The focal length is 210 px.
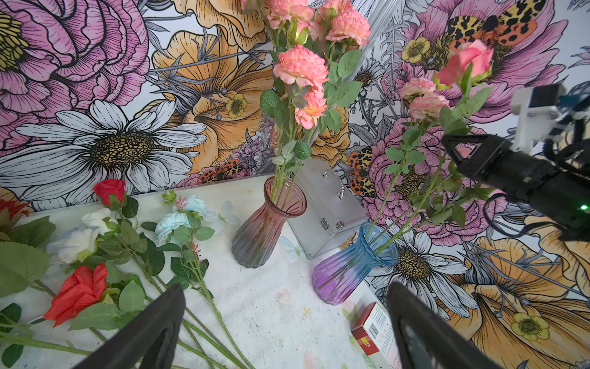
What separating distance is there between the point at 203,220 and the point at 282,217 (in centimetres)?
25.4

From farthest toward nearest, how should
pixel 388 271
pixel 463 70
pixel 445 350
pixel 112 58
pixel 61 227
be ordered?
pixel 388 271 → pixel 61 227 → pixel 463 70 → pixel 112 58 → pixel 445 350

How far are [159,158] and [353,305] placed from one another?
0.633 meters

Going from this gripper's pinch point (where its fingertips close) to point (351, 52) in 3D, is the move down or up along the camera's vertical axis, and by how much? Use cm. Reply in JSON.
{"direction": "up", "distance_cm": 25.8}

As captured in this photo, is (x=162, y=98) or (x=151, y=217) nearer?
(x=162, y=98)

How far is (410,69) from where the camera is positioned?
57.8 centimetres

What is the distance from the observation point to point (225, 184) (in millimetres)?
670

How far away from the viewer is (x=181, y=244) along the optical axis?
44.6cm

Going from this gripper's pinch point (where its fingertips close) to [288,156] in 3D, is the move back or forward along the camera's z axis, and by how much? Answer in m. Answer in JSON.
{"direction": "forward", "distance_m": 0.273}

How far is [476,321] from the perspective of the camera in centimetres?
54.9

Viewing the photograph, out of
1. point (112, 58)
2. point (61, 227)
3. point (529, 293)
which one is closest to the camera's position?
point (112, 58)

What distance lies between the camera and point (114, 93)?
0.350m

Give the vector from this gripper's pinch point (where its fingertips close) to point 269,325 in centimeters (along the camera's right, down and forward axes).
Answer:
(-4.1, 25.0, 35.6)

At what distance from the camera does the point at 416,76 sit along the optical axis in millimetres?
570

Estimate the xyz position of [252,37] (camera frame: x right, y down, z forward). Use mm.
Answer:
(-75, -277, 435)

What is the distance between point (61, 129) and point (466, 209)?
871 mm

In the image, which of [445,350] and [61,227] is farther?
[61,227]

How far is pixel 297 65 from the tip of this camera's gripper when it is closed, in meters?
0.252

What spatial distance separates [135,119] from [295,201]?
349 millimetres

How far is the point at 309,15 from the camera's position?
1.116 ft

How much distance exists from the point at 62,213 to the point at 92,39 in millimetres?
334

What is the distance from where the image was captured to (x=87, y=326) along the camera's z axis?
30.4 centimetres

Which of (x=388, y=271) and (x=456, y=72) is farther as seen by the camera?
(x=388, y=271)

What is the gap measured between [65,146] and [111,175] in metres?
0.099

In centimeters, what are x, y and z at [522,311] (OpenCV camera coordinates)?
(55.5, 29.5, 48.9)

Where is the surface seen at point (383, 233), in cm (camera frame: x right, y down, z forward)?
(23.1, 12.3, 50.0)

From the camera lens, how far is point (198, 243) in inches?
19.78
